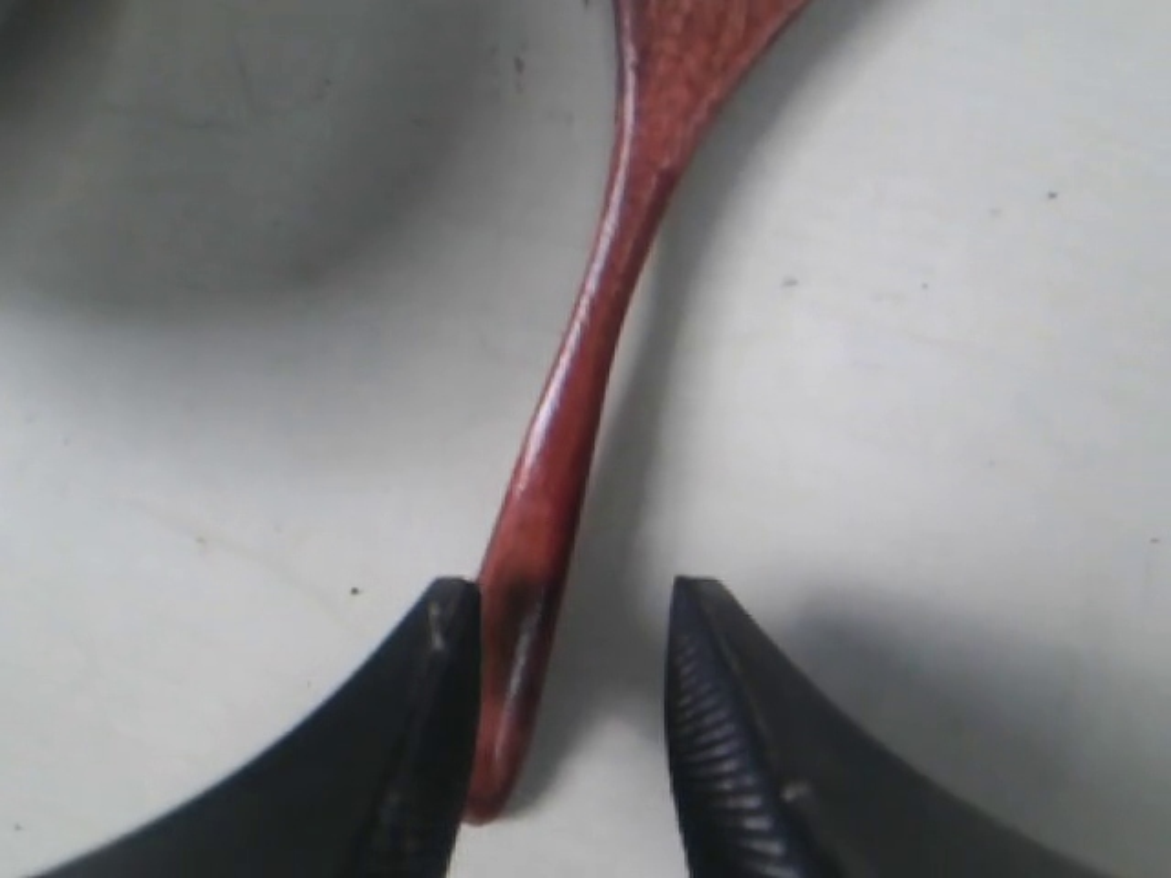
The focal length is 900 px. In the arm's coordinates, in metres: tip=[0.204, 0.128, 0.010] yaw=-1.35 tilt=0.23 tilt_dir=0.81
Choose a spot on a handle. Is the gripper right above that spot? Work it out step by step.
Handle: at (586, 348)
Where the gripper would land: (596, 577)
Gap right in the image ≈ -0.002 m
Gap up in the image ≈ 0.037 m
Image right, in the arm's axes = (cos(yaw), sin(yaw)) = (cos(-1.35), sin(-1.35)) = (0.219, -0.976)
Image up, in the arm's axes = (-sin(yaw), cos(yaw)) = (0.976, 0.219)
Move = gap right × image right + gap up × image up = -0.002 × (0.219, -0.976) + 0.037 × (0.976, 0.219) = (0.036, 0.010) m
Goal = tip + move = (0.204, 0.128) + (0.036, 0.010) = (0.240, 0.138) m
Distance to move = √(0.036² + 0.010²) = 0.037 m
Lined up (within 0.02 m)? 0.037 ≥ 0.02, so no
